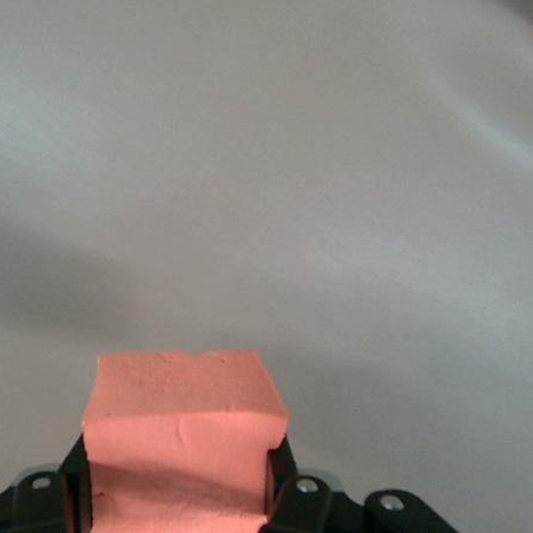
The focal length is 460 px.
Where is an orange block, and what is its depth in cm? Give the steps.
Position in the image: (181, 427)
Endpoints: (89, 458), (265, 458)
Size in the image = 265 - 89 = 176 px
Real size: about 5.2 cm
Depth = focal length * real size / size in the image = 460 * 5.2 / 176 = 13.6 cm
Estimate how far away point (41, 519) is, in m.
0.095
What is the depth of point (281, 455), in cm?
13.4
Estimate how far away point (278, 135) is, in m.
0.337
